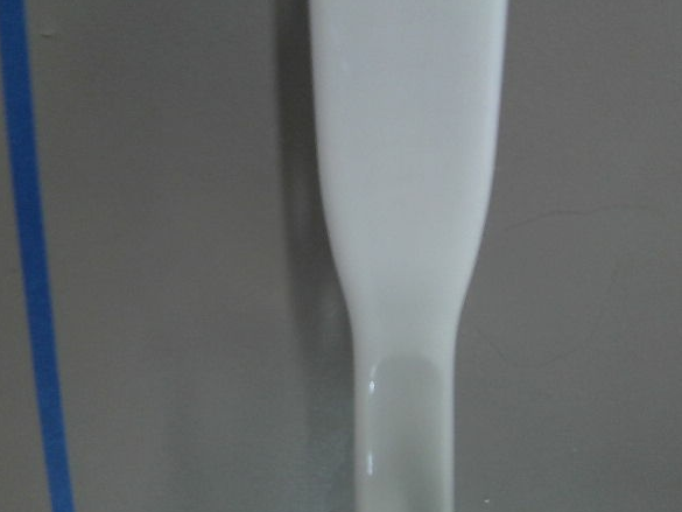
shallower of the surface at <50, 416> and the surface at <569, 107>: the surface at <569, 107>
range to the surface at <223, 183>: 207 millimetres
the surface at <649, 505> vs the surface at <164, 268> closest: the surface at <164, 268>
